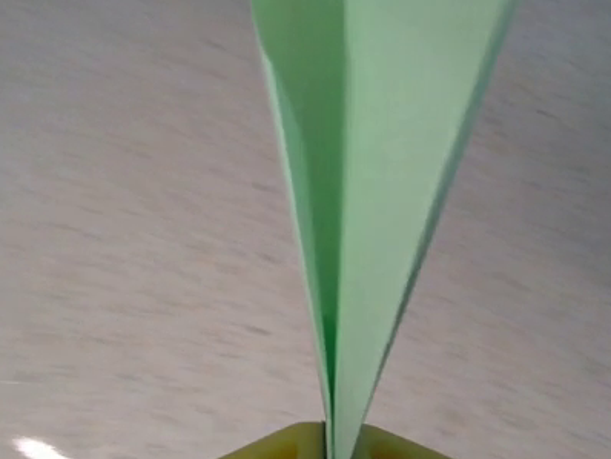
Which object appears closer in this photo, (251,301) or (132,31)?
(251,301)

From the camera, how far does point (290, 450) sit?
0.081m

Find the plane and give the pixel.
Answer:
(395, 89)

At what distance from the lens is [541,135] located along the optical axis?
12.00 inches

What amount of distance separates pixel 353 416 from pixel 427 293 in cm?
22.8

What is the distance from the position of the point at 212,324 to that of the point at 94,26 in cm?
19.2

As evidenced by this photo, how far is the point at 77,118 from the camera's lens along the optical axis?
1.133ft

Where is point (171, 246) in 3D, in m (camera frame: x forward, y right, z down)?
(0.320, -0.070, 0.009)

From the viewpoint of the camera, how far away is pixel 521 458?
27.2 centimetres

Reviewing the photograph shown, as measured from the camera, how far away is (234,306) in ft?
1.009

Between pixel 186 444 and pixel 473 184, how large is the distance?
7.60 inches

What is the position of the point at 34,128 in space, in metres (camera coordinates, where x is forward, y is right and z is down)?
(0.348, -0.154, -0.058)

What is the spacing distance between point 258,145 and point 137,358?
128 millimetres

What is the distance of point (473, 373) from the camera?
283 mm

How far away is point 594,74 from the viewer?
1.011 feet

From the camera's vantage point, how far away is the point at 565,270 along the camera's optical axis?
288 mm

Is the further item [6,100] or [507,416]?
[6,100]

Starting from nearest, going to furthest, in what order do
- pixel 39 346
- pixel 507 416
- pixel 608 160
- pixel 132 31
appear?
pixel 507 416 → pixel 608 160 → pixel 39 346 → pixel 132 31
